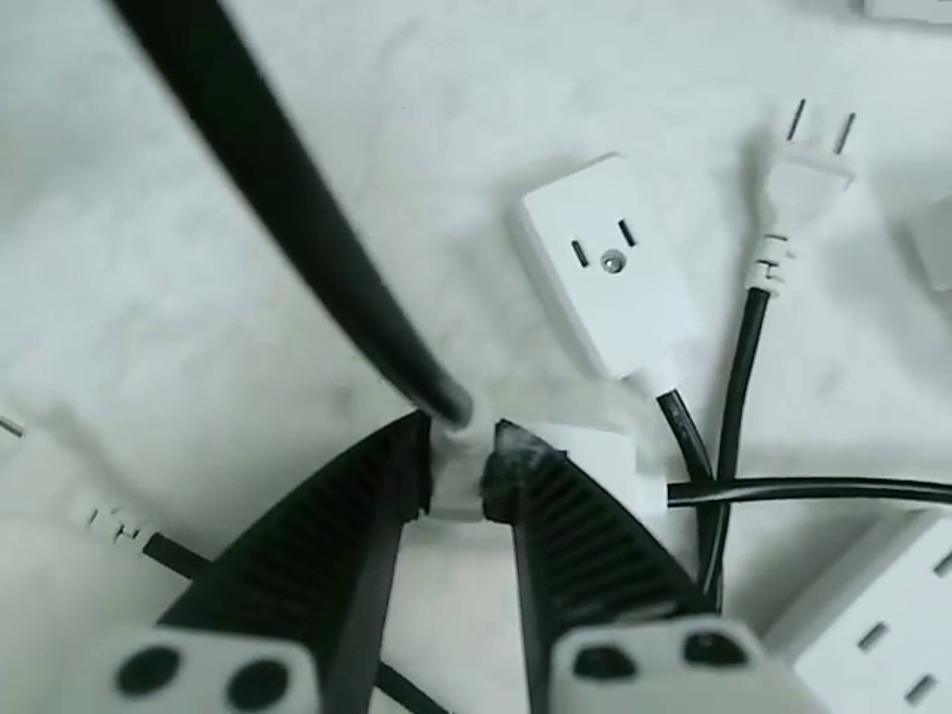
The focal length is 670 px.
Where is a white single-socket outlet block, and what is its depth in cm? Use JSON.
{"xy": [867, 635], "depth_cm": 13.5}
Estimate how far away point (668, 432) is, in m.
0.166
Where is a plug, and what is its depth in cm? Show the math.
Location: (610, 283)
Opposite edges: (560, 179), (649, 369)
Size in pixels = √((649 − 560)² + (369 − 179)²) = 210 px
True size ≈ 5.1 cm
Distance = focal length × true size ÷ size in pixels = 670 × 5.1 ÷ 210 = 16.3 cm
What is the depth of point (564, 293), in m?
0.161
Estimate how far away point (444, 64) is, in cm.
21.2
